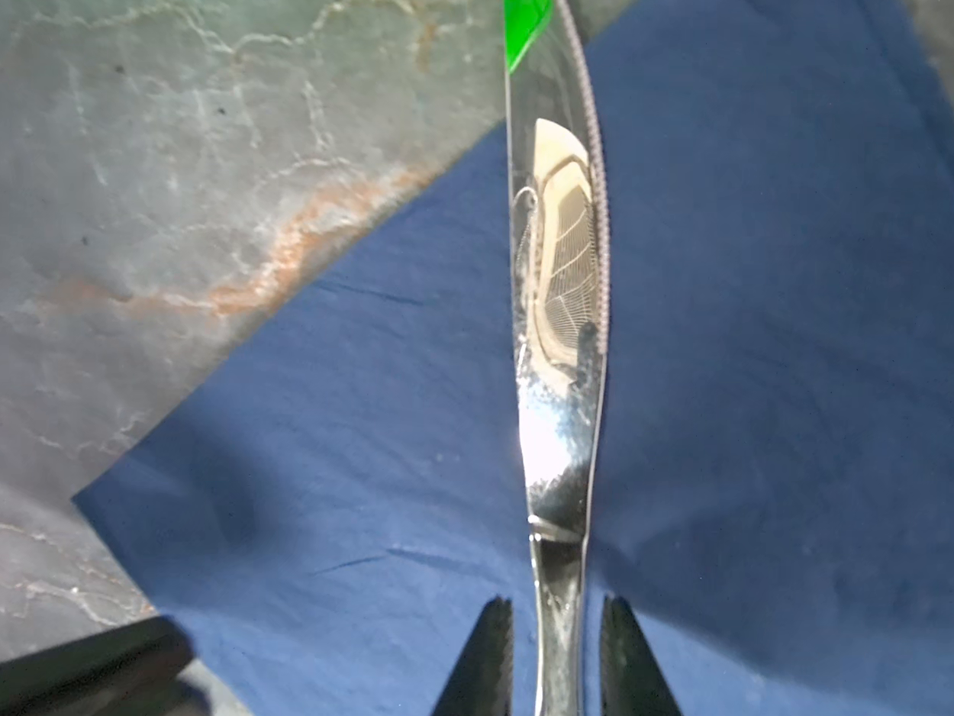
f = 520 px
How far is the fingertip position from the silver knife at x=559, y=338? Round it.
I estimate 0.05 metres.
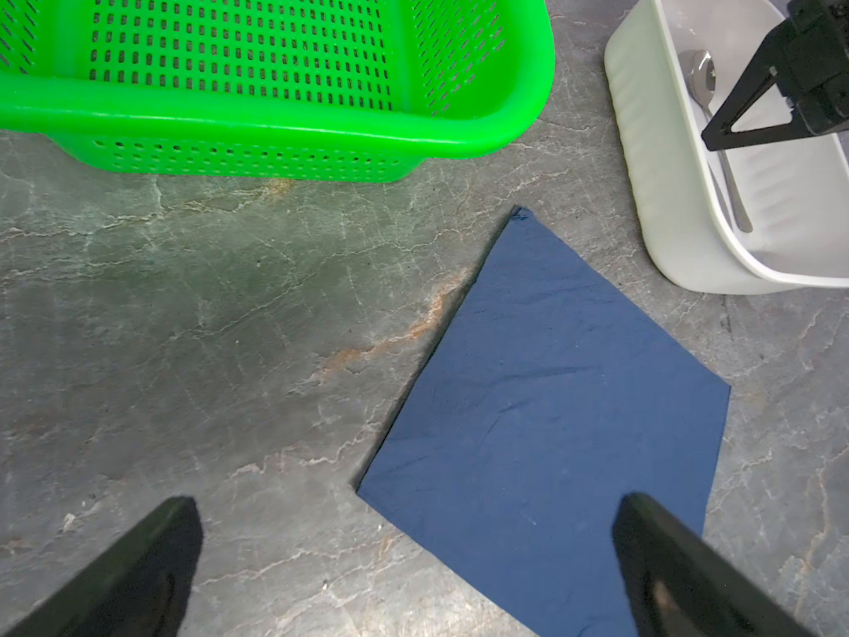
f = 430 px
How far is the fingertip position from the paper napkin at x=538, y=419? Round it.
I estimate 0.18 metres.
